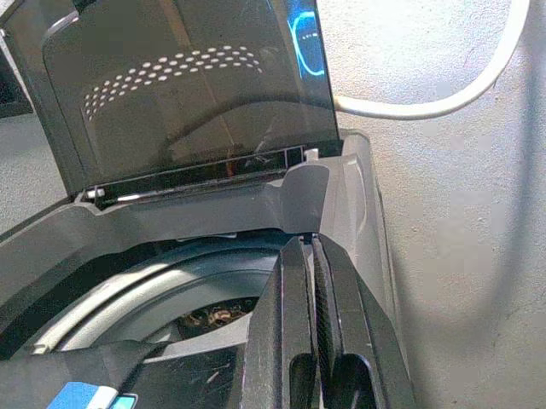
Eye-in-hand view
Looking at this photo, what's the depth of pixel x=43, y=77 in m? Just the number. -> 0.481
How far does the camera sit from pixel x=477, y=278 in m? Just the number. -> 0.596
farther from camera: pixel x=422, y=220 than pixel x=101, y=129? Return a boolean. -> true
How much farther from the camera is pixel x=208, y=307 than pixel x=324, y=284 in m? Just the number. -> 0.471
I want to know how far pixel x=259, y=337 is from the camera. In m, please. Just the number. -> 0.072
